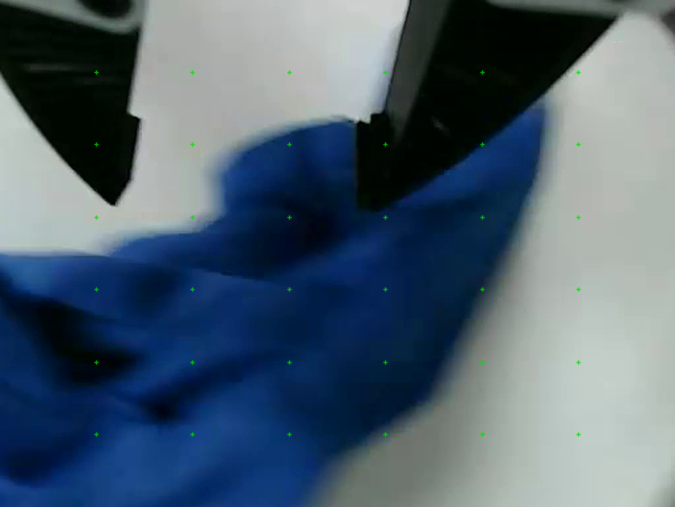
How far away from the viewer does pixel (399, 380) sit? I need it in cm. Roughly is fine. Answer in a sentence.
Seen from the camera, pixel (399, 380) lies at a depth of 20 cm.
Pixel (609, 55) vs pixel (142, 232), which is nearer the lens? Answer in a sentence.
Between pixel (609, 55) and pixel (142, 232), the one that comes first in depth is pixel (142, 232).
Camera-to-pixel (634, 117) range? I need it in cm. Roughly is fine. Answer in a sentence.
Seen from the camera, pixel (634, 117) lies at a depth of 24 cm.
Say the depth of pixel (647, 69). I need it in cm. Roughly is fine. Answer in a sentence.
Pixel (647, 69) appears at a camera distance of 24 cm.
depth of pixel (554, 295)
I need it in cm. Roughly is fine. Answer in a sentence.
Pixel (554, 295) sits 23 cm from the camera.
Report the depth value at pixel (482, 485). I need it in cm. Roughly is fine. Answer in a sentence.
The z-distance from the camera to pixel (482, 485) is 22 cm.
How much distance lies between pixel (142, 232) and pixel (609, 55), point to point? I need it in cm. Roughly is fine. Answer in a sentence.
The estimated distance from pixel (609, 55) to pixel (142, 232) is 19 cm.
